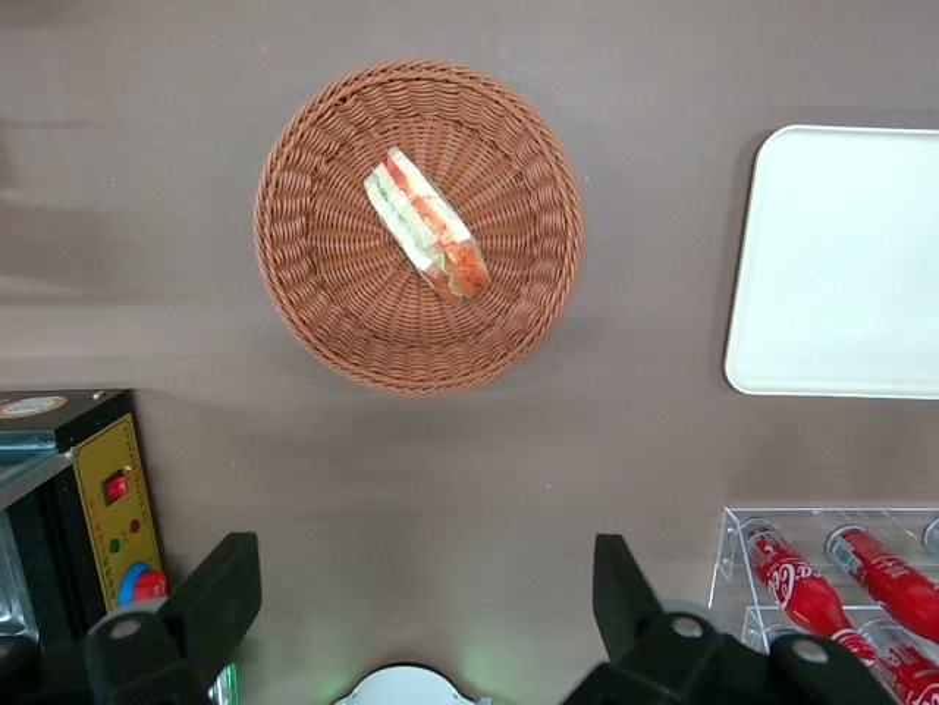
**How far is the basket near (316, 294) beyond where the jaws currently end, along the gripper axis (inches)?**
That'd be 15.7 in.

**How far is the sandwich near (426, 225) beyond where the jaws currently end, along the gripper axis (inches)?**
That'd be 12.1 in.

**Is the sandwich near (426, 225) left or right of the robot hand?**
That's left.

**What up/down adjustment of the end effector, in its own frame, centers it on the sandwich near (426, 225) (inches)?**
It's 4.3 in up.

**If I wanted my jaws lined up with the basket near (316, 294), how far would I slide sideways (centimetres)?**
13.7 cm left, roughly.

